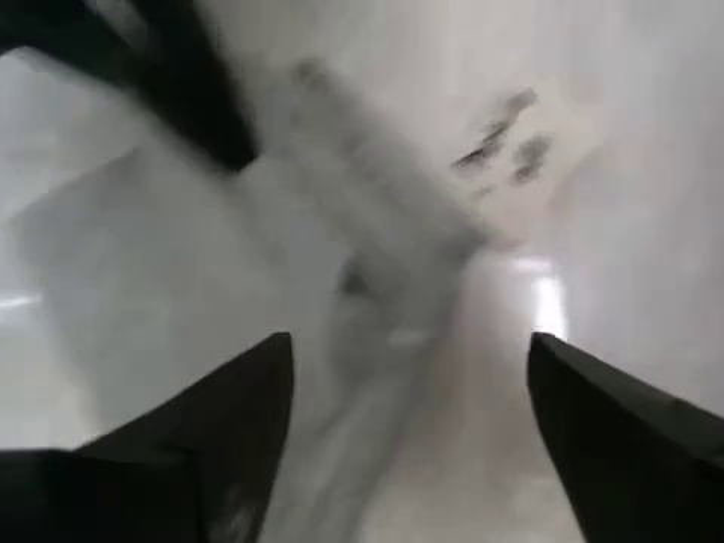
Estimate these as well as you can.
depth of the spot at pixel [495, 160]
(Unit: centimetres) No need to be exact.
15 centimetres
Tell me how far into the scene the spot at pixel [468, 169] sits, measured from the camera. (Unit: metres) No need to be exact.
0.15 metres
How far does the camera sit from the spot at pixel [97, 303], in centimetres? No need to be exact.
17 centimetres
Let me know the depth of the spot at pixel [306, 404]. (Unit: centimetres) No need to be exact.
15 centimetres
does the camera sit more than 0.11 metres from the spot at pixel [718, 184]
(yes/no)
Yes
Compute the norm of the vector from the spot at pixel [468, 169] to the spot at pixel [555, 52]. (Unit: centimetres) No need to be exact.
5 centimetres
